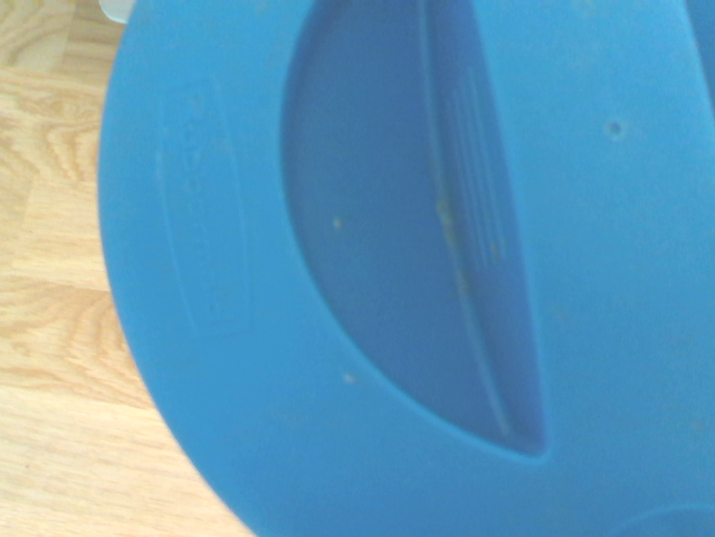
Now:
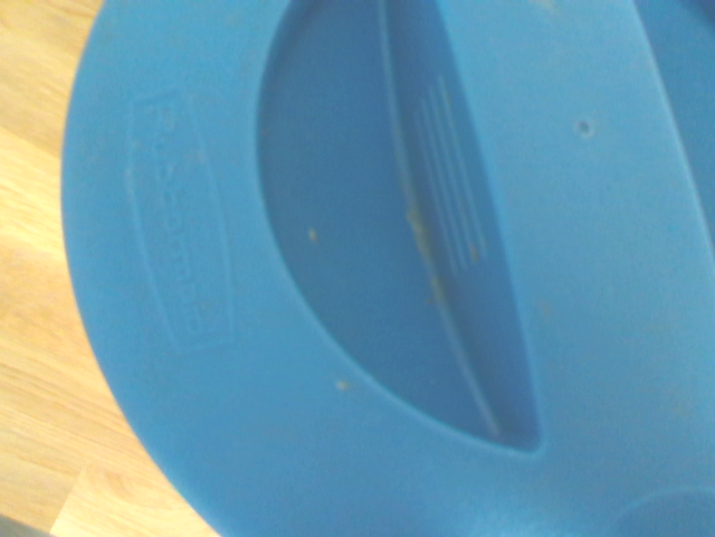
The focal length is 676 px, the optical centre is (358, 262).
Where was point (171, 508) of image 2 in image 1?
out of view
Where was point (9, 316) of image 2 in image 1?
out of view
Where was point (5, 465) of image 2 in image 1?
out of view
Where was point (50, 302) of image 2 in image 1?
out of view
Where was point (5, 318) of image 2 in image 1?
out of view
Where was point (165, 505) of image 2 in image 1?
out of view
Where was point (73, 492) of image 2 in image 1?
out of view
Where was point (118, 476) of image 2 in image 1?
out of view
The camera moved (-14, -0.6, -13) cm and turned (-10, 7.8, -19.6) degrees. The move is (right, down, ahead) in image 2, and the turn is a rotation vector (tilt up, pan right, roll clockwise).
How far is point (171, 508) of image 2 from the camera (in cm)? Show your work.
Same point in image 1: out of view, so can't triangulate
Estimated depth ≈ 42.2 cm
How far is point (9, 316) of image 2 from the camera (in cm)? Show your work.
Same point in image 1: out of view, so can't triangulate
Estimated depth ≈ 39.6 cm
